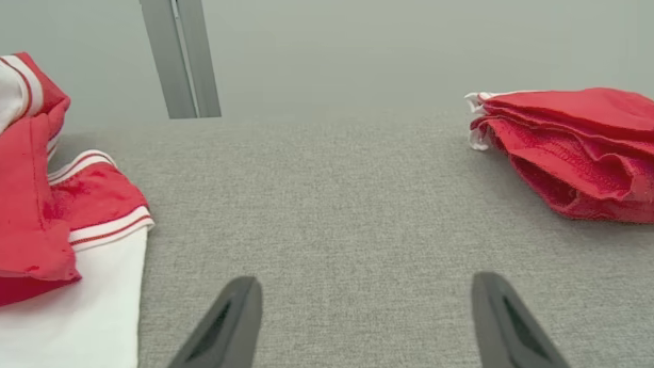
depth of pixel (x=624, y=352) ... 8 inches
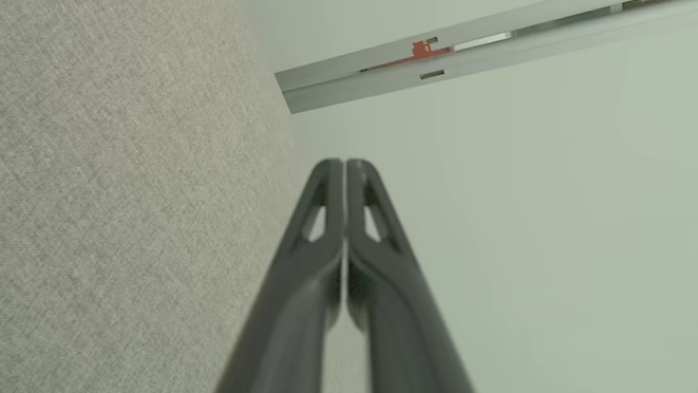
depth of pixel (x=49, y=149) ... 7 inches
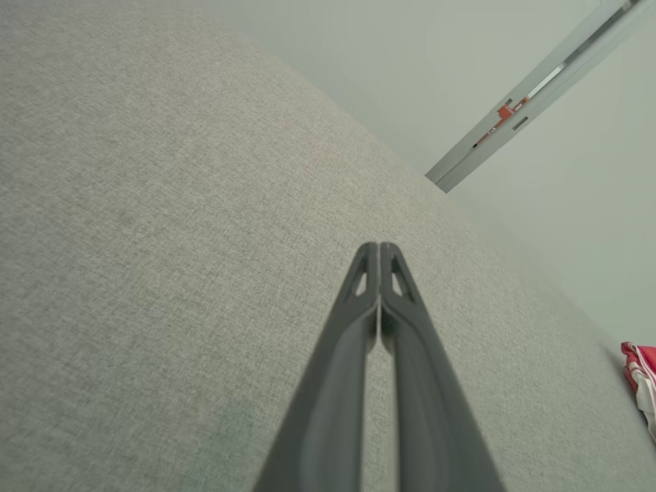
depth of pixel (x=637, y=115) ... 23 inches
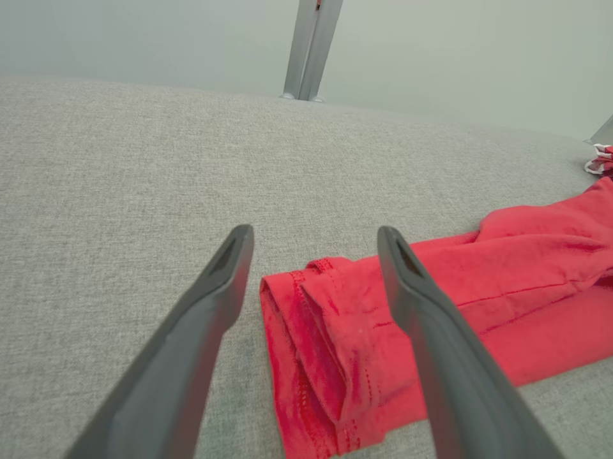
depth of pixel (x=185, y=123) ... 10 inches
